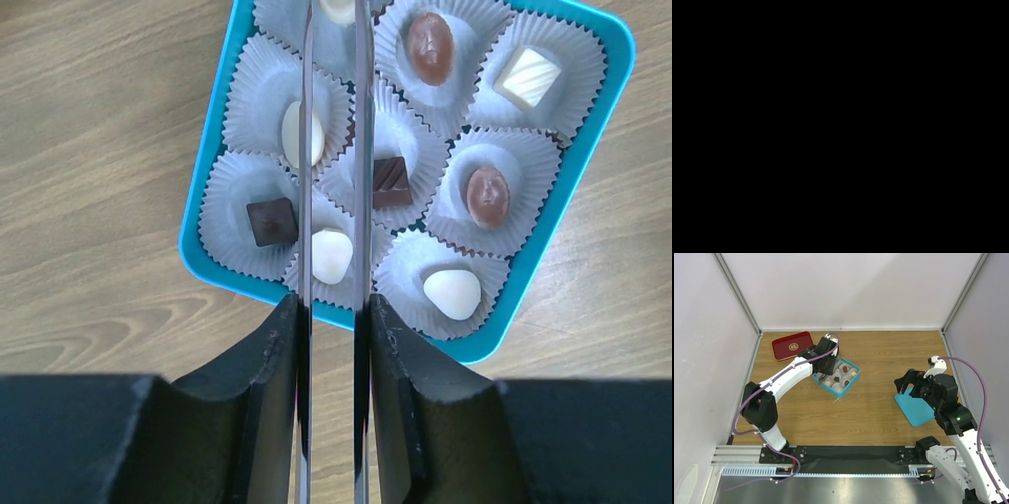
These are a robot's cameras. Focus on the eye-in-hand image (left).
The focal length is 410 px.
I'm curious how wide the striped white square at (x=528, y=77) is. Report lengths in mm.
26 mm
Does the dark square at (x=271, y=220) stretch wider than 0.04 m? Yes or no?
no
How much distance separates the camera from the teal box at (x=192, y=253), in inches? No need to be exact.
9 in
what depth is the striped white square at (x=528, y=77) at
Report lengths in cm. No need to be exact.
22 cm
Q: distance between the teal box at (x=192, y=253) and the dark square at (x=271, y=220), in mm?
50 mm
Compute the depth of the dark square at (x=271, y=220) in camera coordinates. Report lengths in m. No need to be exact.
0.25 m
